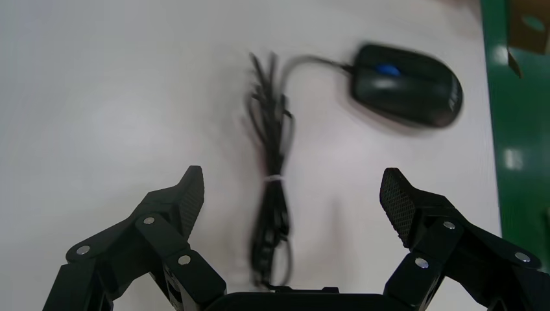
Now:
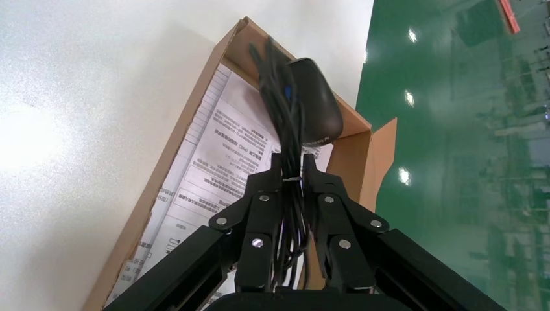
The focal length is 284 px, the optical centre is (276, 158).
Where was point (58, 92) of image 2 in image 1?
out of view
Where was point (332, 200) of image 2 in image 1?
on the gripper
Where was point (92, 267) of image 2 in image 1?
out of view
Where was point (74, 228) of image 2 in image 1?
out of view
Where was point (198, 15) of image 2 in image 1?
out of view
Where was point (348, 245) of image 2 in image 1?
on the gripper
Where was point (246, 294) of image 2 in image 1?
on the gripper
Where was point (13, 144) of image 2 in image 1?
out of view
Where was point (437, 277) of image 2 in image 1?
on the gripper
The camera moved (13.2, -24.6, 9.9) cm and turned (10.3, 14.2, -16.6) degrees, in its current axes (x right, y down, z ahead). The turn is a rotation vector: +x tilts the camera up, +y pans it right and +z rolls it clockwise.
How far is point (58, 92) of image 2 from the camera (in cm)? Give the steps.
Same point in image 1: out of view, so can't triangulate
Estimated depth ≈ 19.1 cm
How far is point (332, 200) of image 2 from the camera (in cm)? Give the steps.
Same point in image 1: it moves with the camera, so can't triangulate
Estimated depth ≈ 11.1 cm
